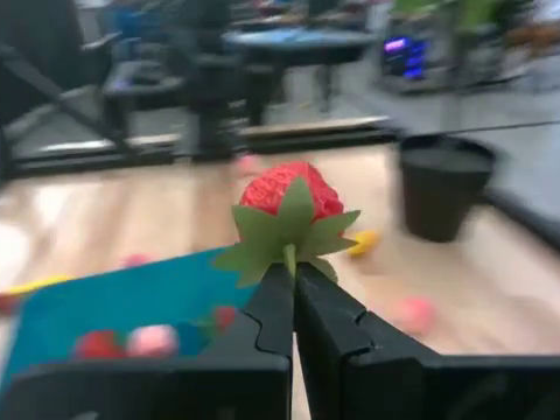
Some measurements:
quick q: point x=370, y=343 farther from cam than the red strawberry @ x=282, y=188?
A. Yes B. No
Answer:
B.
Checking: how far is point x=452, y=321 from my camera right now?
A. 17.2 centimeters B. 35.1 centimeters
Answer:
B.
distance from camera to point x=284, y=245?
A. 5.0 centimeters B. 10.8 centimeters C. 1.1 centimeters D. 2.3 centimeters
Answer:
B.
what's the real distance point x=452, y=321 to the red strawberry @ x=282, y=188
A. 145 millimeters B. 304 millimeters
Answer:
B.
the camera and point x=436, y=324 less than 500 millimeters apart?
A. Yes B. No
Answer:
A.
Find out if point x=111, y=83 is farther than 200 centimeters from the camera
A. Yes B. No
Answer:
B.
